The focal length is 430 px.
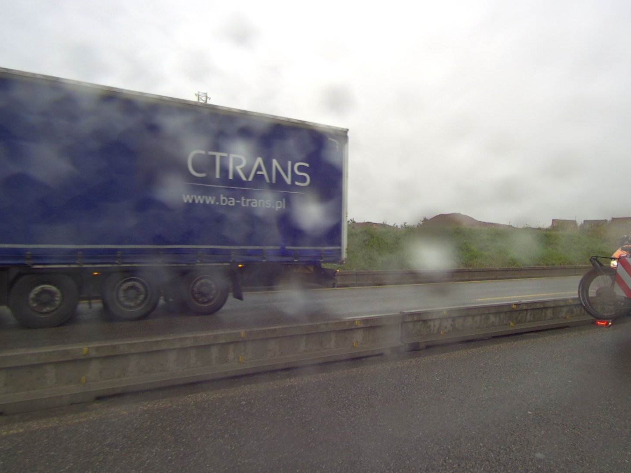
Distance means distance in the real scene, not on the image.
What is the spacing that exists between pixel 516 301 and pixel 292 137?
5446mm

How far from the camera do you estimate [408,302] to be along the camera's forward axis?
9947 mm

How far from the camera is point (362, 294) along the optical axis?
10131mm

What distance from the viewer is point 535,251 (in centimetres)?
570

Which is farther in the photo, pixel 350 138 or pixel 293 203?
pixel 350 138

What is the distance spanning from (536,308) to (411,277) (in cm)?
959

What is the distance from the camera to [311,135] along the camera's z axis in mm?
9460

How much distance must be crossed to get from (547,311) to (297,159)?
569 centimetres

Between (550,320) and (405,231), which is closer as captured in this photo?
(550,320)

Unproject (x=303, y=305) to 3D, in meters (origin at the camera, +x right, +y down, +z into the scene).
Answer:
(-0.25, 1.42, 9.21)

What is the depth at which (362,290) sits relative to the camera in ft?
32.9

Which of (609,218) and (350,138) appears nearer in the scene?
(609,218)

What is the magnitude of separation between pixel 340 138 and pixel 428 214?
4422 cm

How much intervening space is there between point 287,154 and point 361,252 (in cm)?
280

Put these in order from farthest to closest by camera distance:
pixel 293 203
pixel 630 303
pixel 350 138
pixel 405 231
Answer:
pixel 405 231, pixel 350 138, pixel 293 203, pixel 630 303

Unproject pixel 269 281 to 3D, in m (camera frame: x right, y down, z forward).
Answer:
(-0.97, 0.92, 9.16)

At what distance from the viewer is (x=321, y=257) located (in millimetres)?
9420

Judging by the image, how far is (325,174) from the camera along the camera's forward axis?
9.57 meters

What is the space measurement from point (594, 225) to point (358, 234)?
544 cm

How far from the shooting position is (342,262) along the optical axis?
10152 millimetres

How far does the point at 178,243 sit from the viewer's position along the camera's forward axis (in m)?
8.21

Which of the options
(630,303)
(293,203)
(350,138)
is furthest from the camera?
(350,138)

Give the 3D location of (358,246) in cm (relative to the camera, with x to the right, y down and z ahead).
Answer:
(102, 23, 1012)
